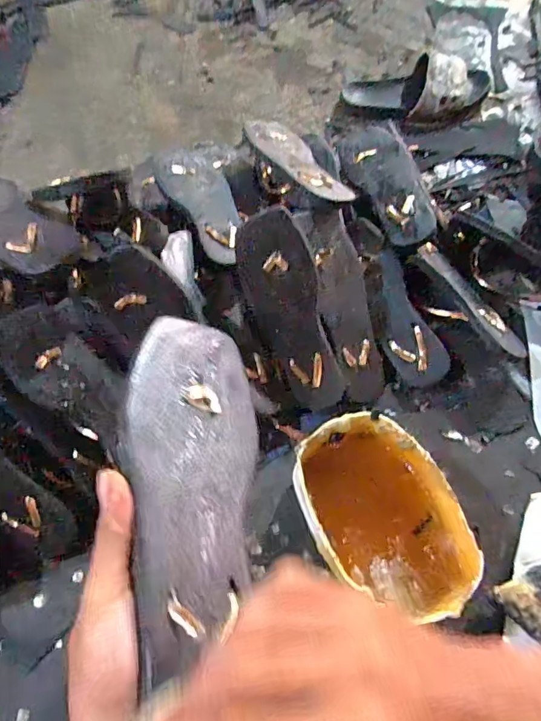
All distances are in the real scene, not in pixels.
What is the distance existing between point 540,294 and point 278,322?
375mm

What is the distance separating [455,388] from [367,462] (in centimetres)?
17.2

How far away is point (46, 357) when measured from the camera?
47.3cm

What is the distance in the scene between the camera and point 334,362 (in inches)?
21.34

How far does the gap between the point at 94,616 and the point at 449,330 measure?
487 mm

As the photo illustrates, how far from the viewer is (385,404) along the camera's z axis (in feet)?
1.852

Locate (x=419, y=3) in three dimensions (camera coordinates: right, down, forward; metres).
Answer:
(0.314, -0.754, 0.956)

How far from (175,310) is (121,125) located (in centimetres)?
44.9

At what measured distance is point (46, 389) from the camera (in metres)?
0.472

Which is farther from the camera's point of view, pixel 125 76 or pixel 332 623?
pixel 125 76

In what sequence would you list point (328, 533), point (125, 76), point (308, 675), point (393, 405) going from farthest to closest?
point (125, 76) → point (393, 405) → point (328, 533) → point (308, 675)

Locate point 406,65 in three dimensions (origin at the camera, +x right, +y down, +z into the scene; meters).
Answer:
(0.265, -0.576, 0.883)

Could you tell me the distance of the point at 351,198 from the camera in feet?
1.819

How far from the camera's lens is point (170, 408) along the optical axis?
0.290 metres

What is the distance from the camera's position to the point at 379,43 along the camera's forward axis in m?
0.920

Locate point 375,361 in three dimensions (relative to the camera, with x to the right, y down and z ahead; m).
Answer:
(0.132, 0.001, 0.568)

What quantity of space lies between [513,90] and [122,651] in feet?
3.408

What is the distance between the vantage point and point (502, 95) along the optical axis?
32.96 inches

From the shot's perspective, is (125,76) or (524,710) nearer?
(524,710)

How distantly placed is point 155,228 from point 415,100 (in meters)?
0.565

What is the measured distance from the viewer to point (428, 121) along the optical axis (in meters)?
0.780

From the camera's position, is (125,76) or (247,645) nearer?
(247,645)

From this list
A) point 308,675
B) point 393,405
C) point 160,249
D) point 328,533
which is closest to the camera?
point 308,675
